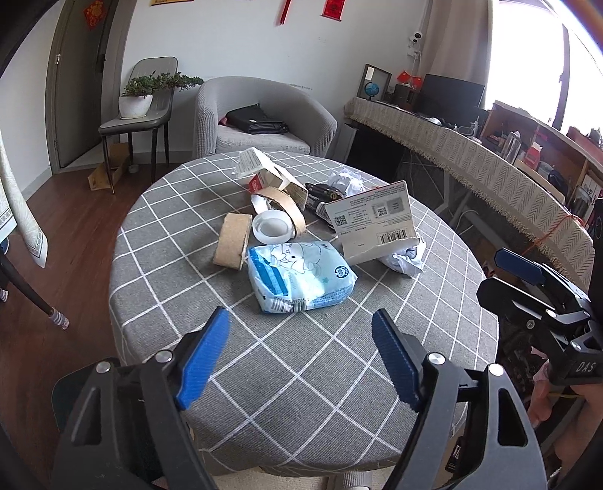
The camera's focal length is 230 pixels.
The true width of the blue tissue pack is 7.6 centimetres.
distance from the white barcode card at (x=373, y=226) to the brown cardboard tube at (x=233, y=242) is roughly 12.5 centimetres
The round table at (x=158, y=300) and the blue tissue pack at (x=299, y=277) are 10.4 centimetres apart.
